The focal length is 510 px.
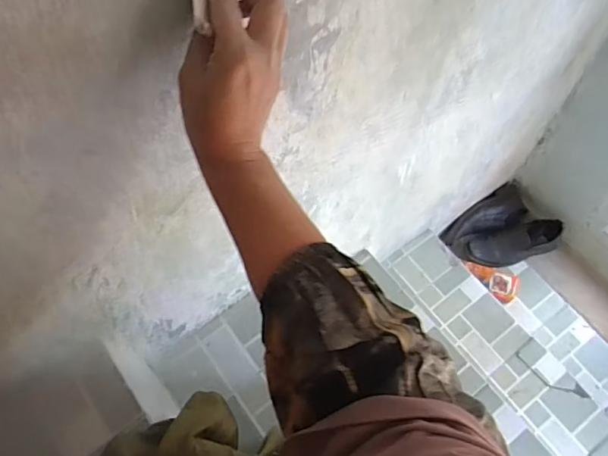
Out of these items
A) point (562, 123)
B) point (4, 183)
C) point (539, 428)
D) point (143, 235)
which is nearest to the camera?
point (4, 183)

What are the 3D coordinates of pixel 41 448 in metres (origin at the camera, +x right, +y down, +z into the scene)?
(-0.310, 0.261, 0.600)

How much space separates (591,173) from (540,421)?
632 millimetres

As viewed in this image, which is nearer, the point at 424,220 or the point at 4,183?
the point at 4,183

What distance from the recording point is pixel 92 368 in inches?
25.00

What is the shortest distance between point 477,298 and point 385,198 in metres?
0.477

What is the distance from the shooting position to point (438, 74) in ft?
2.289

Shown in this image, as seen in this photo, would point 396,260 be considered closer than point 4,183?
No

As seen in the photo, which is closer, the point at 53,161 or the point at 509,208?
the point at 53,161

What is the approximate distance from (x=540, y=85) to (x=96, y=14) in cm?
93.5

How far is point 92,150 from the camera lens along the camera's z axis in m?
0.411

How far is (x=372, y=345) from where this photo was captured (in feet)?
1.024

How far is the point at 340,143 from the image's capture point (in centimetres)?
67.3

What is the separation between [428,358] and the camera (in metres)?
0.321

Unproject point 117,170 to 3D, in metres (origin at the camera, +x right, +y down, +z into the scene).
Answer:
(-0.164, -0.050, 0.447)

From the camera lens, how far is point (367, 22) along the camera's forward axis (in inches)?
19.96

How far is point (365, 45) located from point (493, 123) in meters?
0.580

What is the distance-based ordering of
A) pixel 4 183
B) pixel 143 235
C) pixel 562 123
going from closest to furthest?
pixel 4 183 → pixel 143 235 → pixel 562 123

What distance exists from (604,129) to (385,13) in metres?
0.926

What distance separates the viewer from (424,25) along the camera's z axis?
57.8cm

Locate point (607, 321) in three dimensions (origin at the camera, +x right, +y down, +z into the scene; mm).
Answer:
(864, 266, 1444)

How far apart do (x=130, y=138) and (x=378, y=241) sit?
0.793 m

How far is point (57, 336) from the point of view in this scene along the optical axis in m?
0.595
